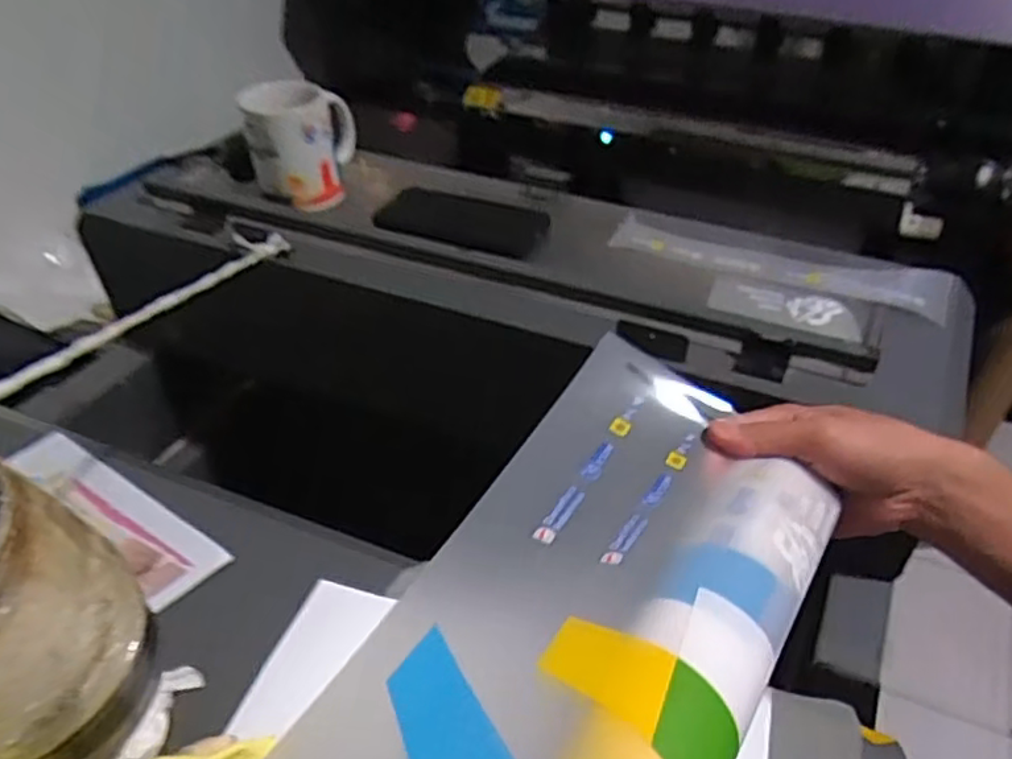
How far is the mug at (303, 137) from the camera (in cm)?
73.8
